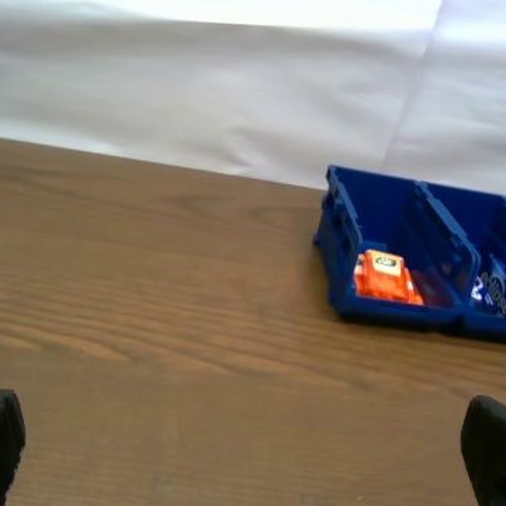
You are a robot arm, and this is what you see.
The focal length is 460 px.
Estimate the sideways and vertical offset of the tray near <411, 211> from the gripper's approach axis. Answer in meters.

right 0.158 m, down 0.096 m

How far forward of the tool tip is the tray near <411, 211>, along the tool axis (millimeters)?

377 mm

